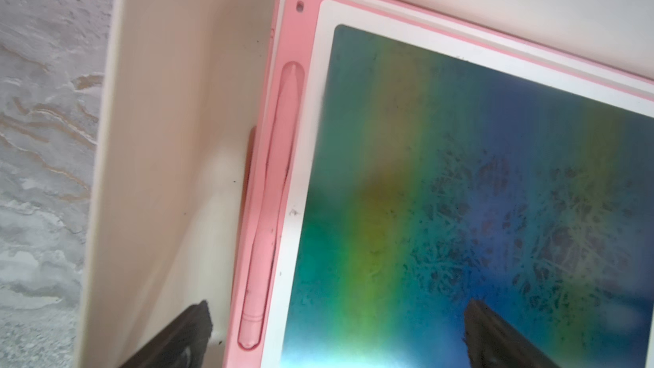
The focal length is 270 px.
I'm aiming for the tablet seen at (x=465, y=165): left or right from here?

right

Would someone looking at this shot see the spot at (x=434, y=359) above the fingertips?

no

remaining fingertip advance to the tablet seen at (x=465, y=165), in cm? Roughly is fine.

~6 cm

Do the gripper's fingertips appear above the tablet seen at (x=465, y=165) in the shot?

no

